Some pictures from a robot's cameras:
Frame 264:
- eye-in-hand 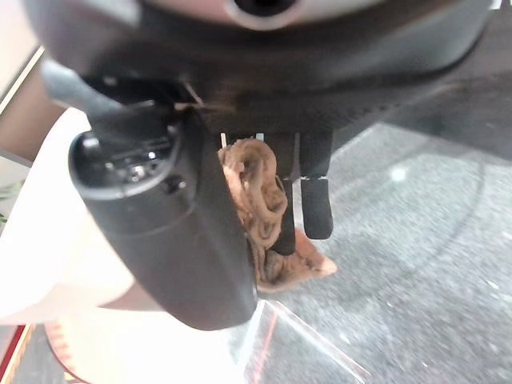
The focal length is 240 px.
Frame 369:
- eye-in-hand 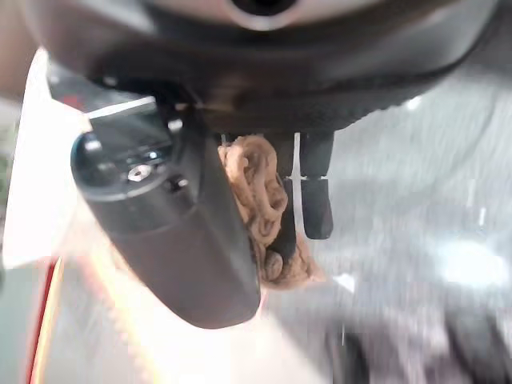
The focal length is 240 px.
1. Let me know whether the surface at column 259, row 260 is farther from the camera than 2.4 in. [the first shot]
Yep.
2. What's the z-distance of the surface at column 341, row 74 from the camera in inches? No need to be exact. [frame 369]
About 2 in.
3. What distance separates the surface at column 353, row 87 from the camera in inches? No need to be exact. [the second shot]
Its depth is about 2 in.
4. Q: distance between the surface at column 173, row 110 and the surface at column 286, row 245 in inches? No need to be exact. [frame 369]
About 3 in apart.
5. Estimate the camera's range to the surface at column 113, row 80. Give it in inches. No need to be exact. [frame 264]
It's roughly 2 in from the lens.
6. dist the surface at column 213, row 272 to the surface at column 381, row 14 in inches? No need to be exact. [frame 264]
It comes to 3 in.
